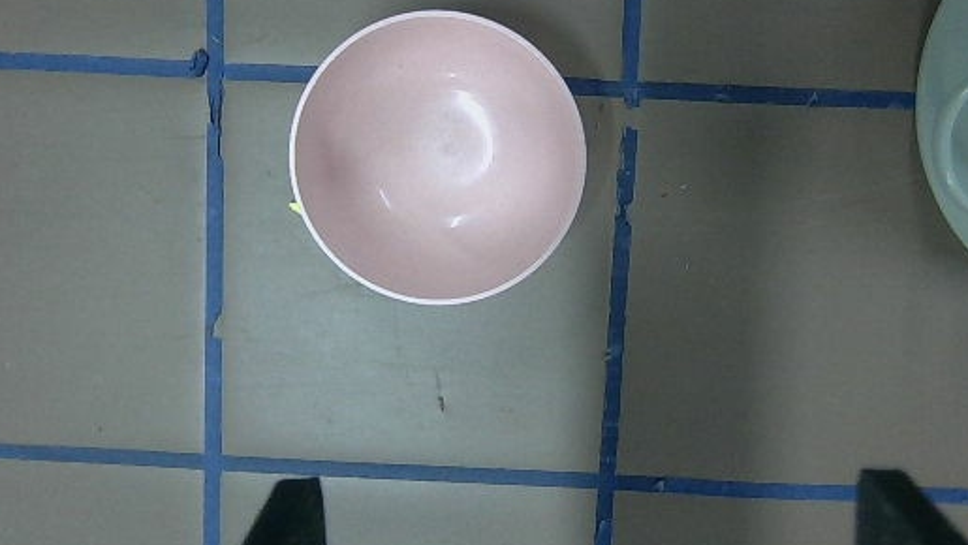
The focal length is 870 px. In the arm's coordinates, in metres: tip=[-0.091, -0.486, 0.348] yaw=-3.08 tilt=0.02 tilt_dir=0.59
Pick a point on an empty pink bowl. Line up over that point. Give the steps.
Empty pink bowl: pixel (440, 156)
Where the gripper would land: (549, 231)
Error right in the image ≈ -0.061 m
Error up in the image ≈ 0.035 m
Image right, in the arm's axes = (cos(yaw), sin(yaw)) = (cos(-3.08), sin(-3.08)) = (-0.998, -0.062)
Image up, in the arm's axes = (-sin(yaw), cos(yaw)) = (0.062, -0.998)
Move = error right × image right + error up × image up = -0.061 × (-0.998, -0.062) + 0.035 × (0.062, -0.998) = (0.063, -0.031) m
Goal = tip + move = (-0.091, -0.486) + (0.063, -0.031) = (-0.028, -0.517) m
Distance to move = √(0.063² + (-0.031)²) = 0.070 m
Already lined up (within 0.02 m)? 0.070 ≥ 0.02, so no
